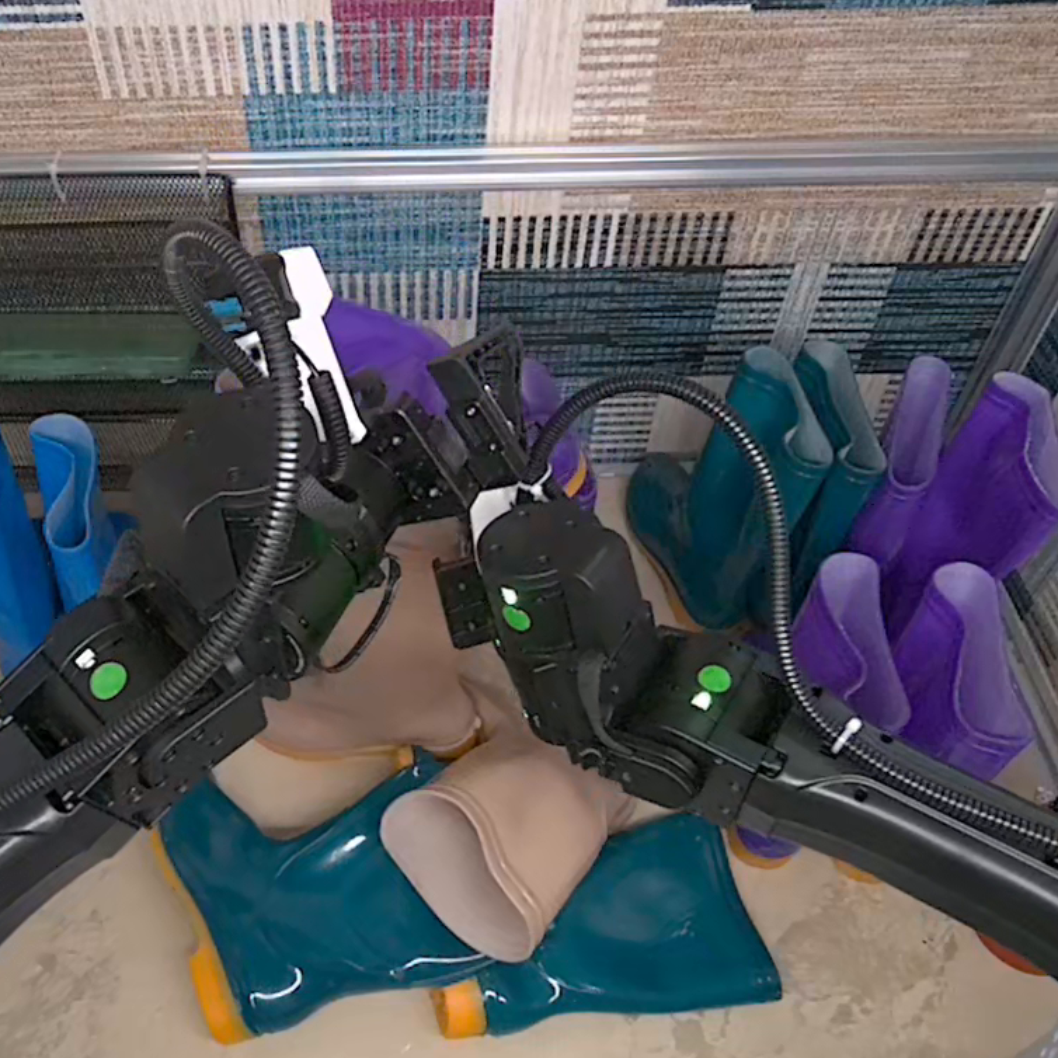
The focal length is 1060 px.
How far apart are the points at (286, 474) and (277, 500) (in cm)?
0.9
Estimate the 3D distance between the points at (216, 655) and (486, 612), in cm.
29.2
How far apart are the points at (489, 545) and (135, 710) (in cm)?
19.2
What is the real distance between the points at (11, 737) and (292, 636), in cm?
11.6
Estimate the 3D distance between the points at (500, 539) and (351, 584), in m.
0.088
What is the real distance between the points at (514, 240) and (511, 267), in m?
0.028
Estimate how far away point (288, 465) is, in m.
0.332
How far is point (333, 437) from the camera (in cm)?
50.4
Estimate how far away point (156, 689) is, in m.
0.412
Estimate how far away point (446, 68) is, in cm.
90.6
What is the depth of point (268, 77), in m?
0.909
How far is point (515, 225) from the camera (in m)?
1.035
